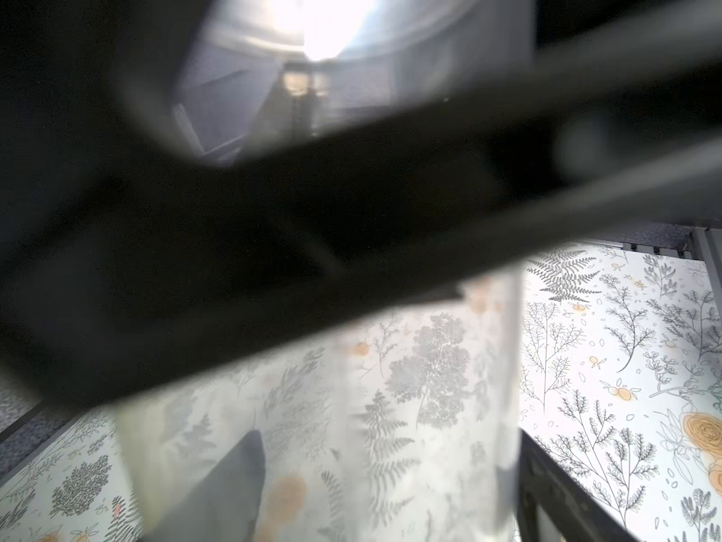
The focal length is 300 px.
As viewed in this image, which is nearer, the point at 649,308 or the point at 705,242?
the point at 649,308

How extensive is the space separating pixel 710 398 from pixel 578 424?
13.4 centimetres

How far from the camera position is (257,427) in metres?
0.200

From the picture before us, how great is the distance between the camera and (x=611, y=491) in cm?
25.3

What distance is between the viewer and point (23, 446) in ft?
1.439

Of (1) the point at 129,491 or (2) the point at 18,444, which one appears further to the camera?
(2) the point at 18,444

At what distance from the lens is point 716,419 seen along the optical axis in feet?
0.889

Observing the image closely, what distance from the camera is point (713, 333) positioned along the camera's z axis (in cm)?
32.8

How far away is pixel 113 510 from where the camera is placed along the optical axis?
0.342 metres

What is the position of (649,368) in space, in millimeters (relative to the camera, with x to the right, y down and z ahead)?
(321, 102, 318)

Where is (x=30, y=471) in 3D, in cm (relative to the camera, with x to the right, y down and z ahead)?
(-40.2, 22.9, 40.0)

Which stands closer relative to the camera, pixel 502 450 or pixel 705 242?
pixel 502 450

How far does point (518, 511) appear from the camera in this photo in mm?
82

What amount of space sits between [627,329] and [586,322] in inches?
1.69

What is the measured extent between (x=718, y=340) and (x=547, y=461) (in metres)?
0.440

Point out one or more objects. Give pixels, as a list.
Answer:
- tall jar (317, 422)

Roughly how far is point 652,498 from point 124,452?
1.812 ft

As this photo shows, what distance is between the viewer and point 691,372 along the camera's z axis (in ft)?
0.998
